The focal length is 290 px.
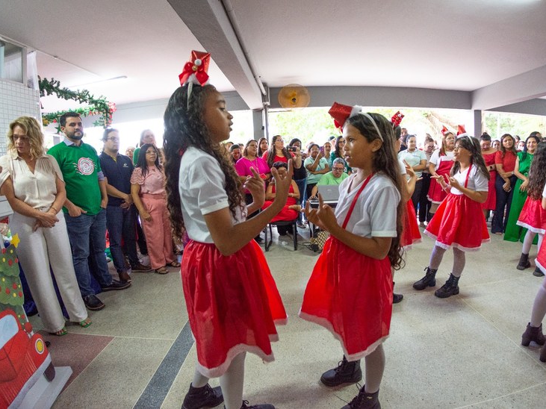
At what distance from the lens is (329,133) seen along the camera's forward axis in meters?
15.5

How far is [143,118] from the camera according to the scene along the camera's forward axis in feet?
30.9

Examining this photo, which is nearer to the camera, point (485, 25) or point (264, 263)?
point (264, 263)

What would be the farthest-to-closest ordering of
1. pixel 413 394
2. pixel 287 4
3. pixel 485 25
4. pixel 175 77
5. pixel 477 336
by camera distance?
pixel 175 77
pixel 485 25
pixel 287 4
pixel 477 336
pixel 413 394

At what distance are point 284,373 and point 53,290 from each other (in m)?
1.80

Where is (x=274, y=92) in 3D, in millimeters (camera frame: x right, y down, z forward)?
(43, -3356, 8648)

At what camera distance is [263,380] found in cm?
171

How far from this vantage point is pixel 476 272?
10.4ft

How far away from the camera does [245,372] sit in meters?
1.79

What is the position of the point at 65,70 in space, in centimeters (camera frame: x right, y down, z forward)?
(-427, -276, 590)

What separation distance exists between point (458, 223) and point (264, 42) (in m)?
4.65

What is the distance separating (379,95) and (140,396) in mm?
9415

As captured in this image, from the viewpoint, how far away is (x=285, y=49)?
18.9 feet

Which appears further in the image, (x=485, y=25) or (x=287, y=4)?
(x=485, y=25)

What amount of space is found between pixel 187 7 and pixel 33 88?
125 inches

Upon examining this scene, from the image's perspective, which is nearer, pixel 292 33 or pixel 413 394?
pixel 413 394

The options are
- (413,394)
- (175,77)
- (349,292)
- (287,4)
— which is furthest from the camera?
(175,77)

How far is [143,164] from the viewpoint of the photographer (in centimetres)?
338

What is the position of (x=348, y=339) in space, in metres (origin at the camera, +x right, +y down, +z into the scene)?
(0.32, 0.57, 1.23)

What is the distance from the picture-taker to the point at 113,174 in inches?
127

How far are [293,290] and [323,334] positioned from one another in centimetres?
80

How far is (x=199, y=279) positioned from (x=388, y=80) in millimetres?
8902

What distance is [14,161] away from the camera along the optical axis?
6.67ft
